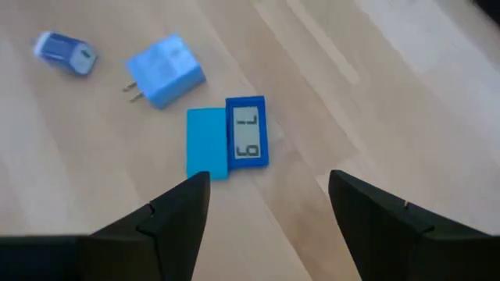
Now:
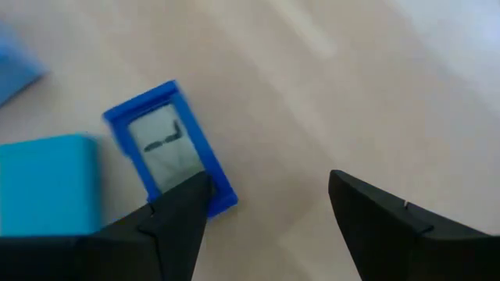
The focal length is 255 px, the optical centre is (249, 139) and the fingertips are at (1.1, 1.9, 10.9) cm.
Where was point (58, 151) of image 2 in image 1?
[215, 114]
